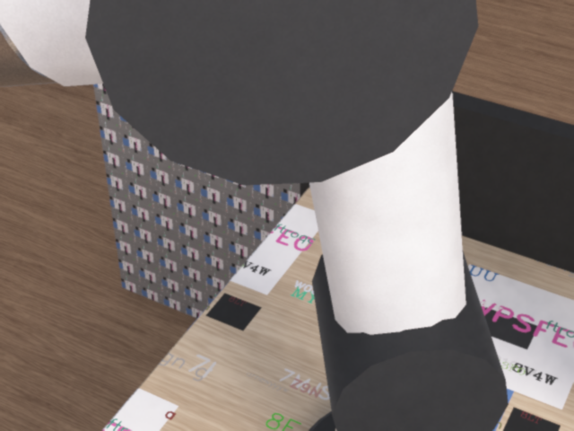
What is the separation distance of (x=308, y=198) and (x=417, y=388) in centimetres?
41.0

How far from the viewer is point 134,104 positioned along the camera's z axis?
0.796ft

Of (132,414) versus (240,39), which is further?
(132,414)

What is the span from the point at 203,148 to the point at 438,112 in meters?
0.194

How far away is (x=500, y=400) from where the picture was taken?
51.6 cm

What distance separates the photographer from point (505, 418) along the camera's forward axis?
706 mm

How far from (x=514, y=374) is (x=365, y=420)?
0.256 meters

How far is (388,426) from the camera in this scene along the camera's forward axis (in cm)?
52.2

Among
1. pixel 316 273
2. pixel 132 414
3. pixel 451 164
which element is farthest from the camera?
pixel 132 414

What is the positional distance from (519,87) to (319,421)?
78.25 inches

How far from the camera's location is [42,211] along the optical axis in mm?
2122

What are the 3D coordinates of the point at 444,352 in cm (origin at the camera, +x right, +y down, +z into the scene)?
(7.8, 6.8, 48.7)

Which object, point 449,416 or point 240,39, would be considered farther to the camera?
point 449,416

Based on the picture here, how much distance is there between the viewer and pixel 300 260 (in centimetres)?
83.3

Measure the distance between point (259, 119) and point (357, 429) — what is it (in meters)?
0.308

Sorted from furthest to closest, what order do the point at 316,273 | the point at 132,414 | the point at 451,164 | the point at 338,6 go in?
the point at 132,414, the point at 316,273, the point at 451,164, the point at 338,6

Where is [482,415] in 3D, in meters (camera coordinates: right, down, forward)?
(0.104, 0.106, 0.522)

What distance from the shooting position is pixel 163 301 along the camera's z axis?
189.5 centimetres

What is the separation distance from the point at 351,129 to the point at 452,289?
258 mm

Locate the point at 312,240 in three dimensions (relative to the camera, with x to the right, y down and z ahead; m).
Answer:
(0.022, 0.021, 0.854)

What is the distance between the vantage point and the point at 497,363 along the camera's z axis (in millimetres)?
509

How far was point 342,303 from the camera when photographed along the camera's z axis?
50.4 cm
